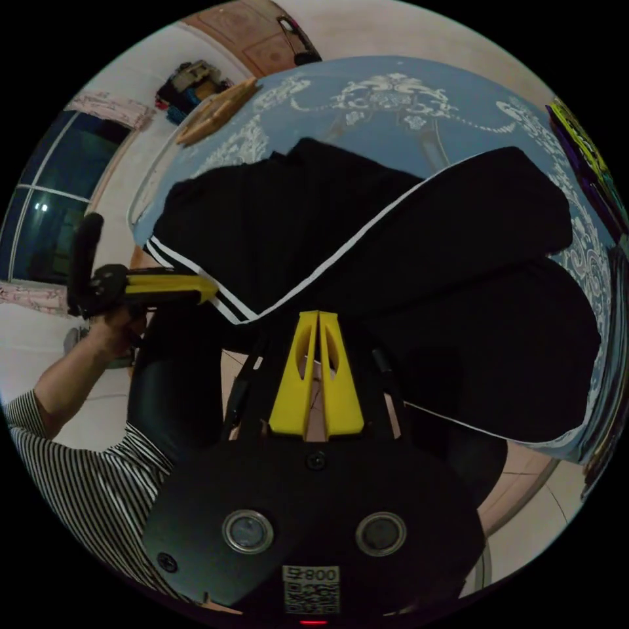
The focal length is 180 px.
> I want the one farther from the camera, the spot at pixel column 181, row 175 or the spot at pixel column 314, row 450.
spot at pixel column 181, row 175
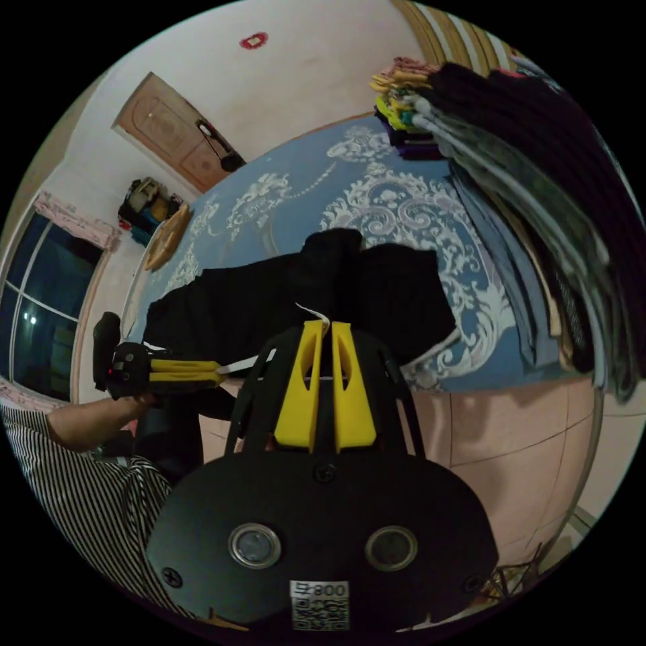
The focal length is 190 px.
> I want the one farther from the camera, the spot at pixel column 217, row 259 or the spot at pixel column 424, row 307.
spot at pixel column 217, row 259
